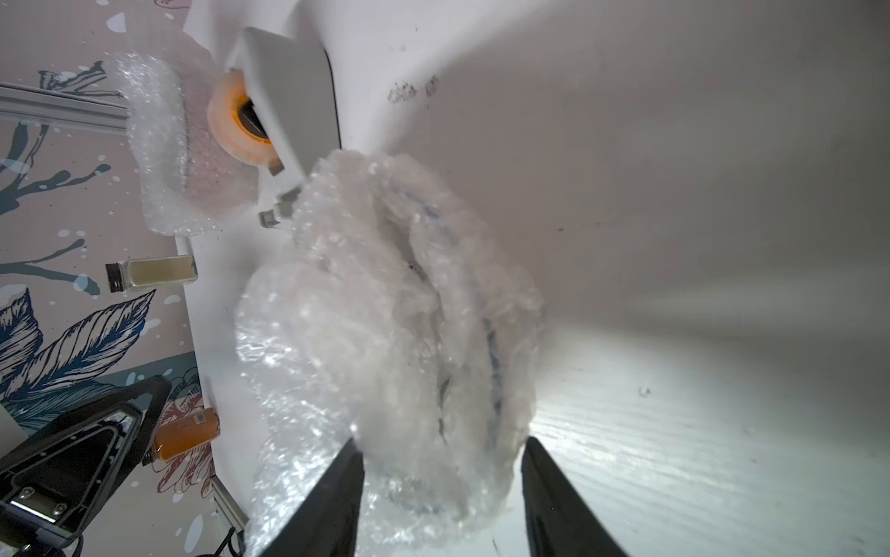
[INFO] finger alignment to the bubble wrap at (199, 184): Left by 0.211 meters, up by 0.034 meters
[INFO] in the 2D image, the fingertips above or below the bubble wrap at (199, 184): Below
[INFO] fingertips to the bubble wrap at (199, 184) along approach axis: 0.208 meters
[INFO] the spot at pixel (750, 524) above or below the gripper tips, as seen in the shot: Below
